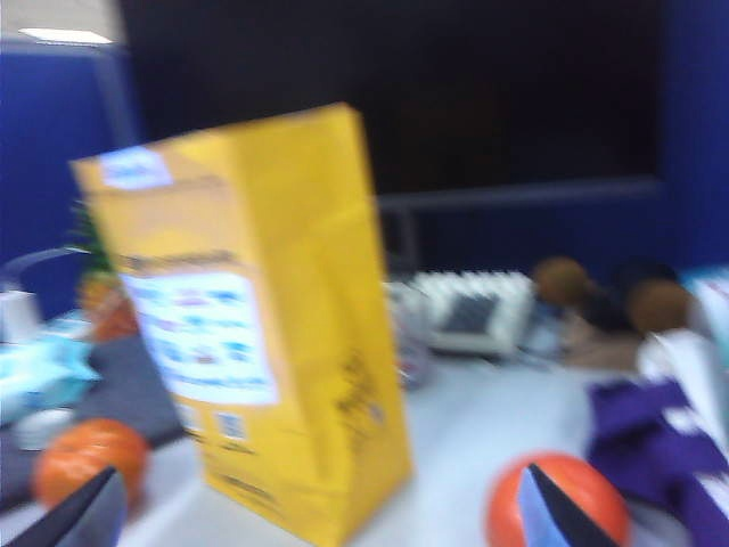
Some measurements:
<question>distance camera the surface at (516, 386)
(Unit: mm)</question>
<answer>Roughly 508 millimeters.</answer>
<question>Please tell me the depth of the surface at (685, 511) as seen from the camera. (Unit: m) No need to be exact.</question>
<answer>Looks like 0.29 meters.</answer>
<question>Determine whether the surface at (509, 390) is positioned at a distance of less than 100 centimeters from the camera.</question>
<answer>yes</answer>
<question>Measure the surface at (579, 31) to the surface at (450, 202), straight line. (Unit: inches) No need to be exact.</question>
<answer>Roughly 8 inches.</answer>
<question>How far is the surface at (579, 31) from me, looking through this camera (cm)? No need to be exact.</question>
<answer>The camera is 46 centimeters from the surface at (579, 31).</answer>
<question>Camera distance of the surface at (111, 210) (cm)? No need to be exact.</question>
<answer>The camera is 34 centimeters from the surface at (111, 210).</answer>
